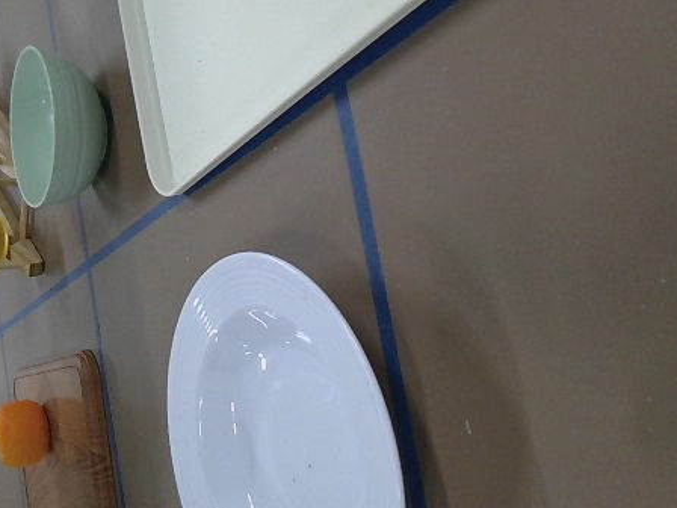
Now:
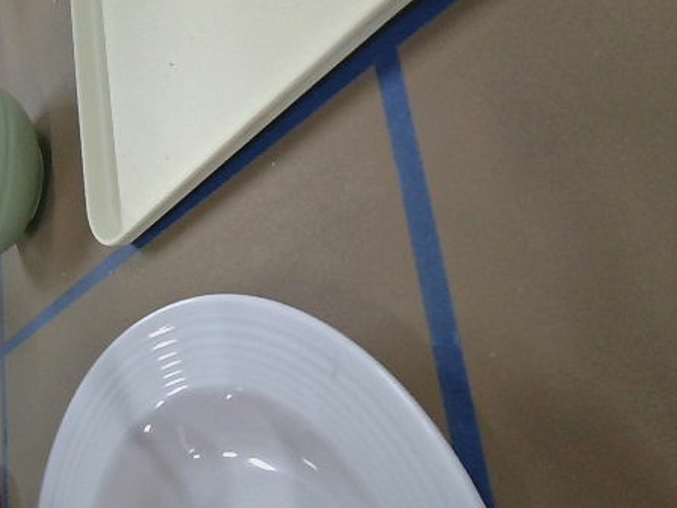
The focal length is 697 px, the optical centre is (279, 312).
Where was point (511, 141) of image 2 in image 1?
[407, 158]
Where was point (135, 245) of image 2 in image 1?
[185, 194]
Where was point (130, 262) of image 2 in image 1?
[182, 205]
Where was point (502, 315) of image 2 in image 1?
[403, 262]
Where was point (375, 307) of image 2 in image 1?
[338, 252]
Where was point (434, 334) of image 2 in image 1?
[370, 272]
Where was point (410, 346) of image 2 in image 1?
[358, 278]
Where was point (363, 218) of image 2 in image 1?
[330, 194]
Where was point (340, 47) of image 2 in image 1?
[309, 82]
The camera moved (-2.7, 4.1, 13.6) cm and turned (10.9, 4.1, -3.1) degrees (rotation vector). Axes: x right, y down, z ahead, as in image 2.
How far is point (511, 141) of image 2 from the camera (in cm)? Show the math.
In image 1: (407, 158)
Lens distortion: small
With the camera's turn undone = (407, 158) rotated by (-10.9, -4.1, 3.1) degrees = (358, 299)
Parallax in y = 299 − 141 = 158 px
Pixels from centre = 299 − 312 = -13 px
Depth = (focal length × move down − pixels from centre × move ahead) ÷ parallax = (697 × 4.1 − (-13) × 13.6) ÷ 158 = (2857.7 − (-176.8)) ÷ 158 = 3034.5 ÷ 158 = 19.2 cm
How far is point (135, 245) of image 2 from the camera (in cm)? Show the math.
In image 1: (185, 194)
Lens distortion: small
With the camera's turn undone = (185, 194) rotated by (-10.9, -4.1, 3.1) degrees = (138, 321)
Parallax in y = 321 − 245 = 76 px
Pixels from centre = 321 − 312 = 9 px
Depth = (focal length × move down − pixels from centre × move ahead) ÷ parallax = (697 × 4.1 − 9 × 13.6) ÷ 76 = (2857.7 − 122.4) ÷ 76 = 2735.3 ÷ 76 = 36.0 cm
